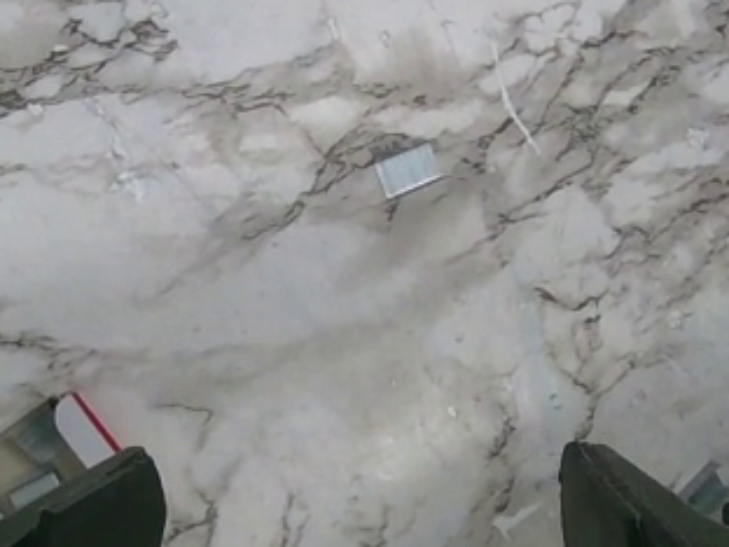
> distance the spot at column 533, row 153 and the spot at column 552, row 370
In m, please. Number only.
0.074
> Please report the distance between the lens and the spot at column 533, row 153. In m, please. Number only.
0.310
> Please tell me the depth of the spot at column 552, row 370 as seen from the camera. In m, please. Number only.
0.311
> How distant is the spot at column 412, row 442 from the spot at column 393, row 478 (m)? Number only.
0.013
> Can you tell if the spot at column 699, row 393 is closer to the camera than the spot at column 237, row 176? True or false?
False
> Depth reading at the spot at column 412, row 442 (m)? Number only.
0.288
